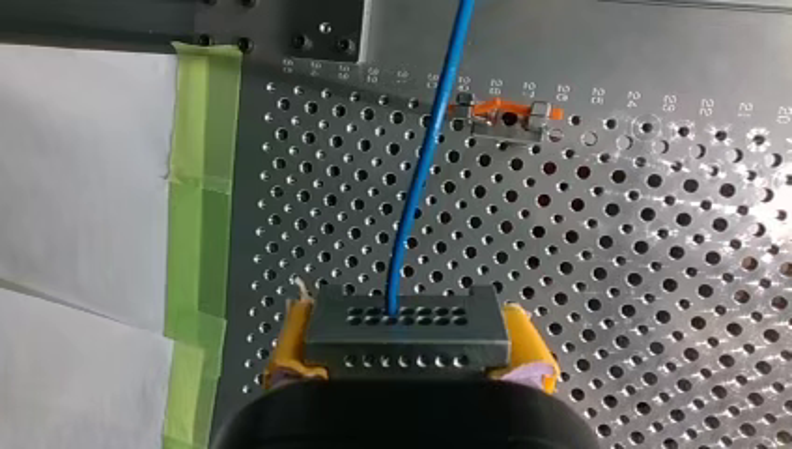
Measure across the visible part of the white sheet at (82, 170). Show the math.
Real span ≈ 19.8 cm
Edges: (76, 305), (88, 51)
Span in pixels = √((88 - 76)² + (305 - 51)²) = 254 px
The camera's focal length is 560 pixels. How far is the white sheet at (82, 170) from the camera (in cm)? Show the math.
Depth = focal length · real span / span in pixels = 560 · 19.8 / 254 = 43.7 cm
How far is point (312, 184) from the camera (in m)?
0.387
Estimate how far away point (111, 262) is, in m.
0.440
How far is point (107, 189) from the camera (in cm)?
43.1
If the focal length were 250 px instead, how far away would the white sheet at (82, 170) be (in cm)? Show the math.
Depth = focal length · real span / span in pixels = 250 · 19.8 / 254 = 19.5 cm
